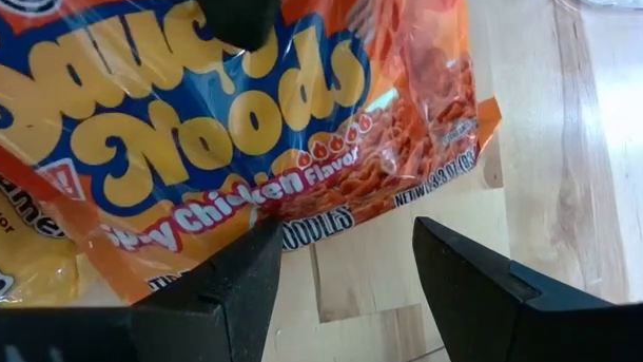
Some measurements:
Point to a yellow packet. [8, 243]
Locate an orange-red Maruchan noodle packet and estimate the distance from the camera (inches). [230, 127], 3.2 inches
